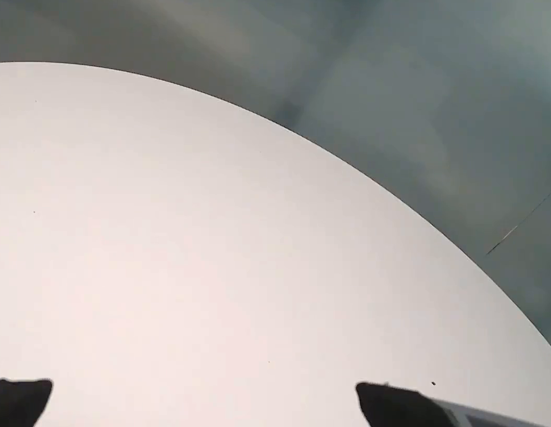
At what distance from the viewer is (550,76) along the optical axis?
31.63 inches

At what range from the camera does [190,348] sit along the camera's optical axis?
1.077 feet

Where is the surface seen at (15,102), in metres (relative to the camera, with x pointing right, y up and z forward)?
(-0.234, 0.106, 0.438)

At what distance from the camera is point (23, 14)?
74.7cm

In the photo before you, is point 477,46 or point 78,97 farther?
point 477,46

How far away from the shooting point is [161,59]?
804 millimetres

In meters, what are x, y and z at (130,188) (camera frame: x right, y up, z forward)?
(-0.123, 0.024, 0.431)

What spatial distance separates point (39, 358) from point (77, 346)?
0.081ft

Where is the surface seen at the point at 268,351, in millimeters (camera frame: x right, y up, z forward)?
(-2, -100, 368)

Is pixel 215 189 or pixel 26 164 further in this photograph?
pixel 215 189

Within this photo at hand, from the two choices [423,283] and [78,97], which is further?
[423,283]

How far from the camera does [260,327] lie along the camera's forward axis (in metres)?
0.383

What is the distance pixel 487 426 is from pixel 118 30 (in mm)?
808

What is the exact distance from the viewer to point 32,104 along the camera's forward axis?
1.479 ft

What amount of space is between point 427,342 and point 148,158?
327 millimetres

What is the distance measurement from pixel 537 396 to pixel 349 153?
494 mm

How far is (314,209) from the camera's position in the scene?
1.939 feet

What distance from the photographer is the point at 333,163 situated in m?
0.742

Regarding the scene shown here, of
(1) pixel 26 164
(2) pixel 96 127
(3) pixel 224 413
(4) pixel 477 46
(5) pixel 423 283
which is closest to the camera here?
(3) pixel 224 413

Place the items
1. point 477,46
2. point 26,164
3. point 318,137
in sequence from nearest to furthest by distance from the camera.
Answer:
point 26,164 → point 477,46 → point 318,137

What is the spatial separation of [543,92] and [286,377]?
27.31 inches

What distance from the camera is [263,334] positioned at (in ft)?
1.245

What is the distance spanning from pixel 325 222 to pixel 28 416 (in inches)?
19.66
